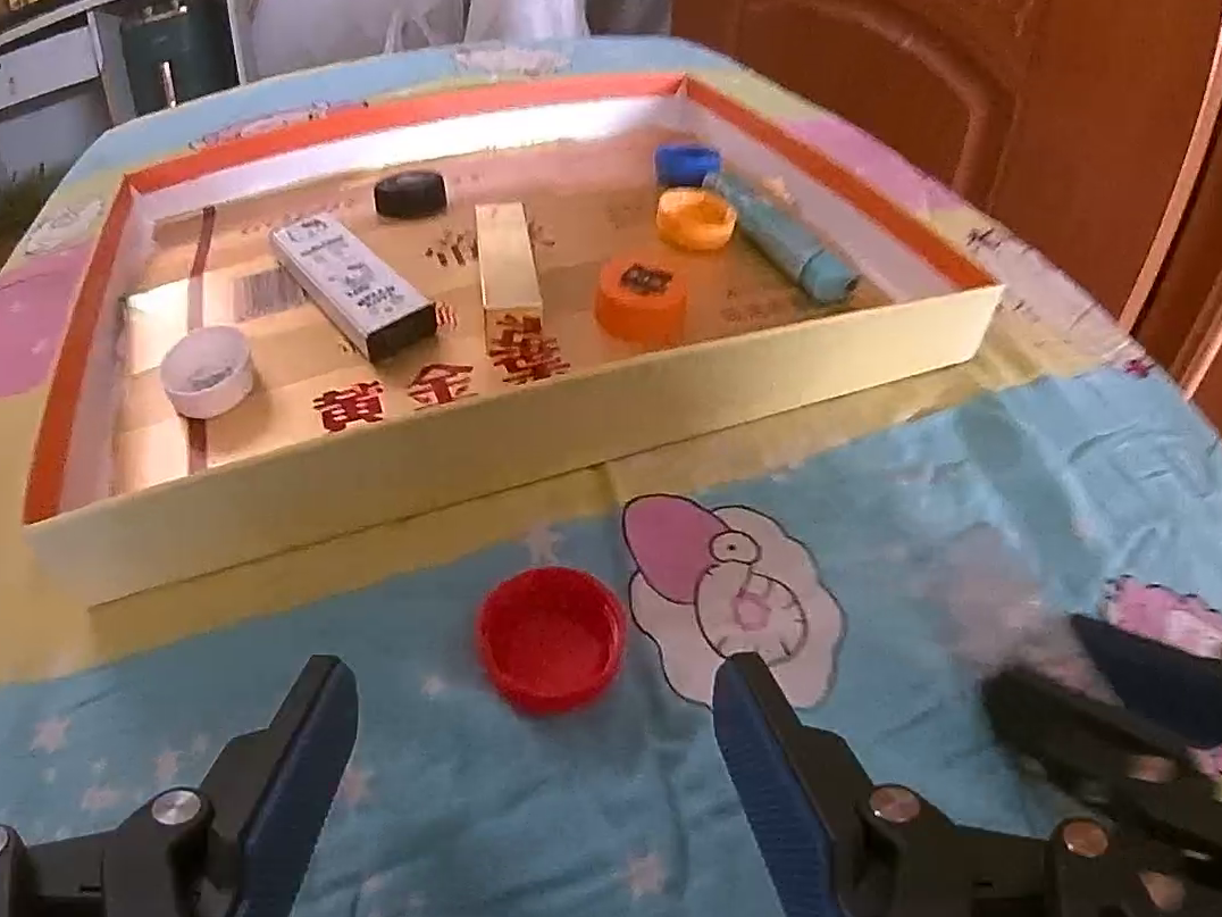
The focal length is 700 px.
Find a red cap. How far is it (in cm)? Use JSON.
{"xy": [549, 638], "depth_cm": 14.4}
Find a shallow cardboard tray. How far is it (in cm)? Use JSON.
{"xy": [522, 419], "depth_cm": 15.9}
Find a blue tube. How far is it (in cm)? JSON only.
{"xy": [785, 238], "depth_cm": 23.9}
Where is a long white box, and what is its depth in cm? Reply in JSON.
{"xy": [346, 289], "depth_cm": 21.2}
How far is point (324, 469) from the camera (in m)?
0.15
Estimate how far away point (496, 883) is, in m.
0.11
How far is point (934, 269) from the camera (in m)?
0.22
